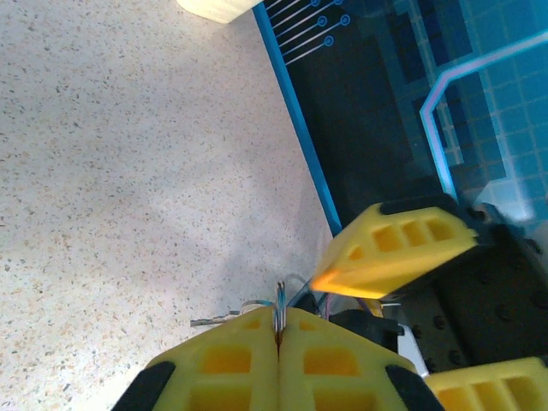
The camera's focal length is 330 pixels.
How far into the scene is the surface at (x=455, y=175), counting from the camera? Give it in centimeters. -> 56.6 cm.
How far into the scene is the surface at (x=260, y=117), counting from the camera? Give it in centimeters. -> 52.8 cm.
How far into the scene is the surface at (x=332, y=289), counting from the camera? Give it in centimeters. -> 12.9 cm.
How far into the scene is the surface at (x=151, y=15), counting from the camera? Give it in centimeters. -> 39.0 cm.
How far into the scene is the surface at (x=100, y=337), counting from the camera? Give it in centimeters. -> 26.7 cm.
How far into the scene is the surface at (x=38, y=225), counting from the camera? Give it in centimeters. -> 25.0 cm.
